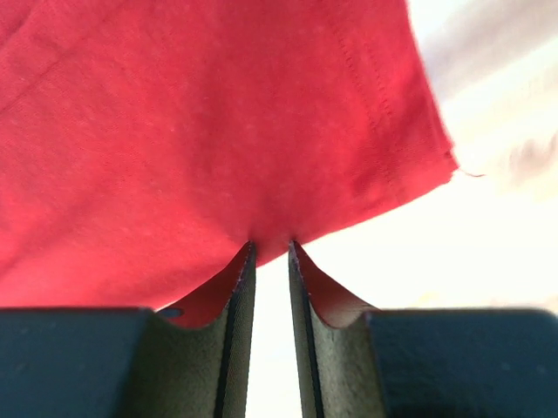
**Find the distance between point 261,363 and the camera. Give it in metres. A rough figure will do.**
0.20 metres

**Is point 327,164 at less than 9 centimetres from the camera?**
no

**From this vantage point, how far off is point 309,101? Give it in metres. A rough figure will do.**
0.12 metres

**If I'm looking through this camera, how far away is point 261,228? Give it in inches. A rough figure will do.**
6 inches

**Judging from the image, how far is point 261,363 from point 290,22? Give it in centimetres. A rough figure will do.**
18 centimetres

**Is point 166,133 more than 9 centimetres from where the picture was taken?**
yes

